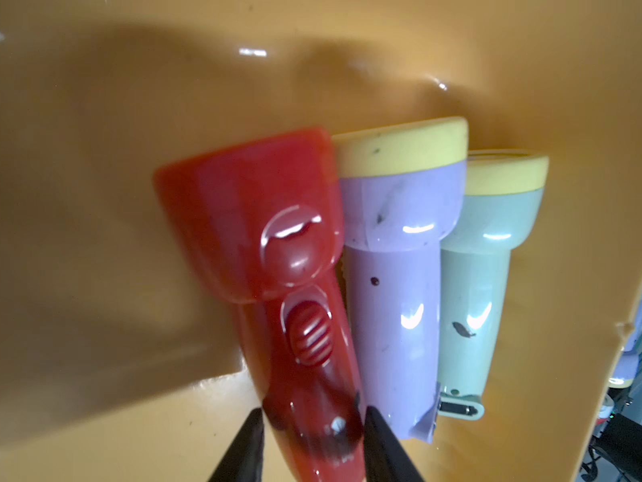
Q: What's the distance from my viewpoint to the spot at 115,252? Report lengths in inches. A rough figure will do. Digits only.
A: 3
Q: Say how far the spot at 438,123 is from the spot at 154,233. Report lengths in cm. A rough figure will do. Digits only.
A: 9
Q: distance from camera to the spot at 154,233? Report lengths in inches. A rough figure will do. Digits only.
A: 3
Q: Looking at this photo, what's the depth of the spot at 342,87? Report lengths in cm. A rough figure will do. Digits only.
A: 10
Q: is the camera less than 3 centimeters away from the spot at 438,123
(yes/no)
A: No.
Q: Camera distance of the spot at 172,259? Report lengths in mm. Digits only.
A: 89
